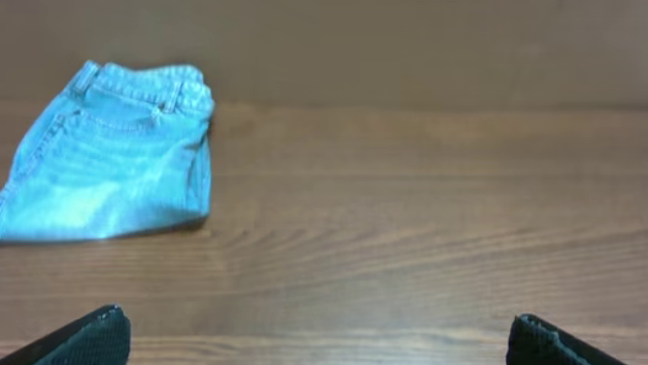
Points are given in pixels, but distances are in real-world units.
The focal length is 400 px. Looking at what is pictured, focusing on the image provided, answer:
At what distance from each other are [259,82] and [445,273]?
374 mm

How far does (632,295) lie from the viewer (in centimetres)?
41.2

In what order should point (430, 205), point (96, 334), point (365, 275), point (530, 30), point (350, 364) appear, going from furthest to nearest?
point (530, 30) > point (430, 205) > point (365, 275) > point (350, 364) > point (96, 334)

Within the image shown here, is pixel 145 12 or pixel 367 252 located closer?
pixel 367 252

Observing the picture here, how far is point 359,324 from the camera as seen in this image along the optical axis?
37.2cm

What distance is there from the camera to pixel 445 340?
366mm

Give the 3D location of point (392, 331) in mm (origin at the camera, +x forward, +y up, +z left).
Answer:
(370, -138, -63)

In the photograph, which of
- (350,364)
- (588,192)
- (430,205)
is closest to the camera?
(350,364)

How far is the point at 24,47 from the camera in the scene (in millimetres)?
535

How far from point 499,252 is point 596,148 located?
285 mm

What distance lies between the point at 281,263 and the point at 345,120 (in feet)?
0.880

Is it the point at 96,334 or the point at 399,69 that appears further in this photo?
the point at 399,69

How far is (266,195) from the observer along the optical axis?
1.588 feet

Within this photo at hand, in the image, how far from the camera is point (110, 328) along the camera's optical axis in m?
0.087

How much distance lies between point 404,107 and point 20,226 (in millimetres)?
522

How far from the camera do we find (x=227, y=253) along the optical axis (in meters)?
0.420

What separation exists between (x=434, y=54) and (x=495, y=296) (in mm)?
345

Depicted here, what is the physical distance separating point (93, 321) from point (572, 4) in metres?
0.643

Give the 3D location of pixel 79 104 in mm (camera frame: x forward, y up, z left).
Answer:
(516, 102, 318)

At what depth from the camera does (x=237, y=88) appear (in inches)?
23.59

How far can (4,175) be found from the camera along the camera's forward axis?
48.2 cm

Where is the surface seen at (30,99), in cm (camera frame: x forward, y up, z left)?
(59.4, 12.5, 44.1)
